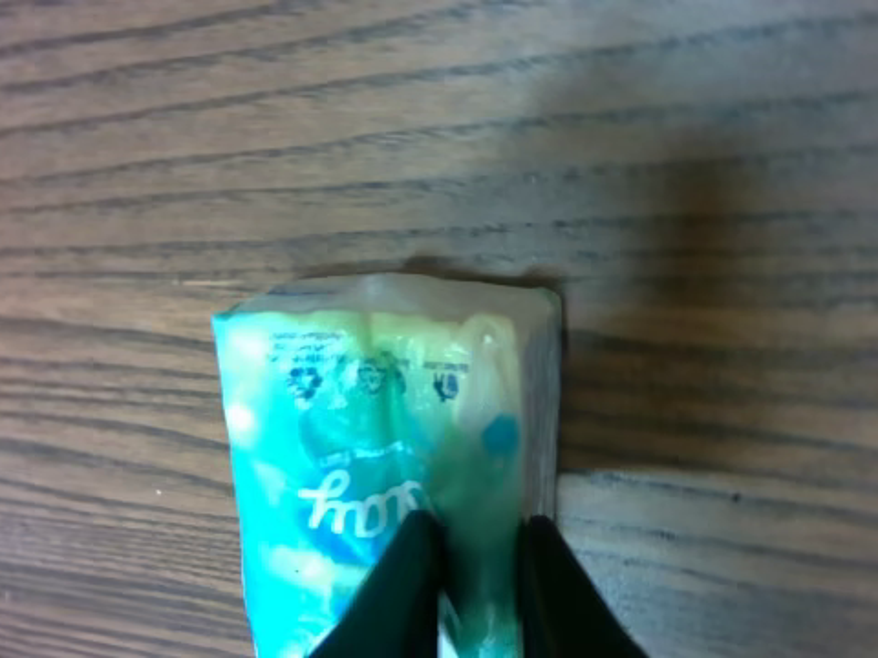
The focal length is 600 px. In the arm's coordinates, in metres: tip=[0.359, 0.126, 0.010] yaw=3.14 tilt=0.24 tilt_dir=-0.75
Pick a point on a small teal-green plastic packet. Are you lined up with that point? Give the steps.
Small teal-green plastic packet: pixel (390, 368)
Where the gripper would land: (496, 543)
Gap right in the image ~ -0.014 m
Gap up in the image ~ 0.031 m
Image right, in the arm's axes = (cos(yaw), sin(yaw)) = (cos(3.14), sin(3.14)) = (-1.000, 0.002)
Image up, in the arm's axes = (-sin(yaw), cos(yaw)) = (-0.002, -1.000)
Move = gap right * image right + gap up * image up = -0.014 * (-1.000, 0.002) + 0.031 * (-0.002, -1.000) = (0.014, -0.031) m
Goal = tip + move = (0.359, 0.126) + (0.014, -0.031) = (0.373, 0.095) m
Distance to move = sqrt(0.014**2 + (-0.031)**2) = 0.034 m
Lined up (within 0.02 m)? 0.034 >= 0.02, so no
